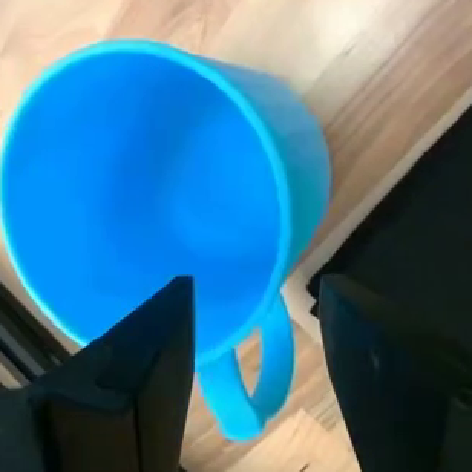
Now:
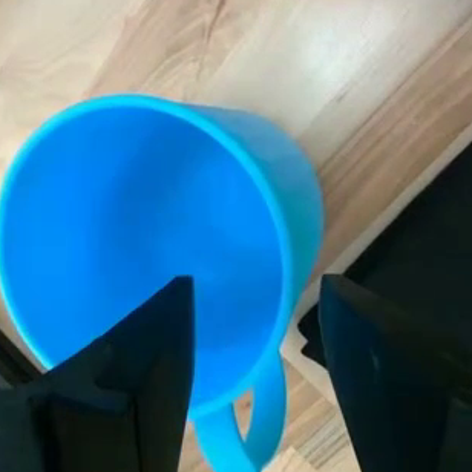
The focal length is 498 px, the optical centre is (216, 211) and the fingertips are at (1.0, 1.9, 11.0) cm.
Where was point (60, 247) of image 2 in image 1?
[64, 203]
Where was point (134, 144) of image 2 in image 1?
[136, 101]
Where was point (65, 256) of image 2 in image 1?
[69, 213]
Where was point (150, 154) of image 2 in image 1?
[154, 112]
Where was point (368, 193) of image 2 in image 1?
[377, 149]
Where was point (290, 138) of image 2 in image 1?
[296, 96]
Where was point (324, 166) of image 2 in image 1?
[332, 122]
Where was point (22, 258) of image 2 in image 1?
[25, 212]
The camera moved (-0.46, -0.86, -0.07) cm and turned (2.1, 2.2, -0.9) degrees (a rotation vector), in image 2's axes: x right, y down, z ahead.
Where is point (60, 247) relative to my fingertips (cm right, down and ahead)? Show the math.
Same point in image 1: (64, 203)
Lens distortion: small
With the camera's turn undone = (64, 203) rotated by (-2.1, -2.2, 0.9) degrees = (43, 219)
Shift in y = 219 - 247 = -28 px
Pixels from centre = 219 - 211 = 8 px
Depth = (focal length · move down - pixels from centre · move ahead) / shift = (498 · (-0.86) - 8 · (-0.07)) / (-28) = (-428.28 - (-0.56)) / (-28) = -427.72 / (-28) = 15.3 cm
Right of the camera = (x - centre x) · depth / focal length = (60 - 216) · 15.3 / 498 = -4.8 cm
Down from the camera = (y - centre y) · depth / focal length = (247 - 211) · 15.3 / 498 = 1.1 cm
Offset = (right, down, depth) - fingertips = (-4.8, 1.1, 15.3) - (1.0, 1.9, 11.0) = (-5.8, -0.8, 4.3) cm
Would closing now pinch that exact spot? no
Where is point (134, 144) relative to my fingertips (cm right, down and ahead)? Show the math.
Same point in image 1: (136, 101)
Lens distortion: small
With the camera's turn undone = (136, 101) rotated by (-2.1, -2.2, 0.9) degrees = (119, 118)
Shift in y = 118 - 144 = -26 px
Pixels from centre = 118 - 211 = -93 px
Depth = (focal length · move down - pixels from centre · move ahead) / shift = (498 · (-0.86) - (-93) · (-0.07)) / (-26) = (-428.28 - 6.51) / (-26) = -434.79 / (-26) = 16.7 cm
Right of the camera = (x - centre x) · depth / focal length = (134 - 216) · 16.7 / 498 = -2.7 cm
Down from the camera = (y - centre y) · depth / focal length = (144 - 211) · 16.7 / 498 = -2.2 cm
Offset = (right, down, depth) - fingertips = (-2.7, -2.2, 16.7) - (1.0, 1.9, 11.0) = (-3.7, -4.1, 5.7) cm
Would closing now pinch that exact spot? no
